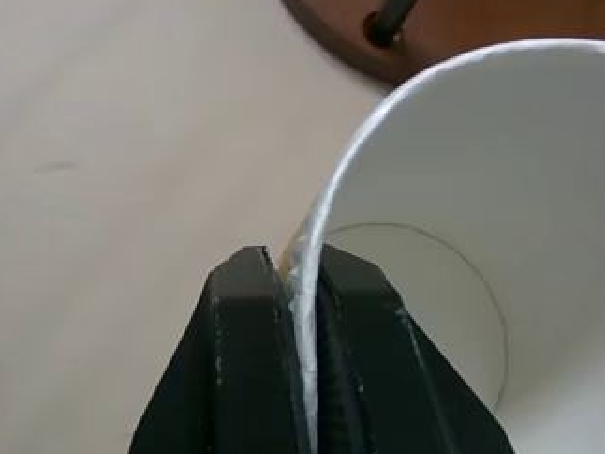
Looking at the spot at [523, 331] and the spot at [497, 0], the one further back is the spot at [497, 0].
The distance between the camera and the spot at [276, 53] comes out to 0.190 meters.
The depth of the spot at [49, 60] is 0.179 meters.
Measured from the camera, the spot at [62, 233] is 0.173 meters away.
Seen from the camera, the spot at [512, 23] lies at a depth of 0.194 meters.
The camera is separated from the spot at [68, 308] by 0.170 meters.
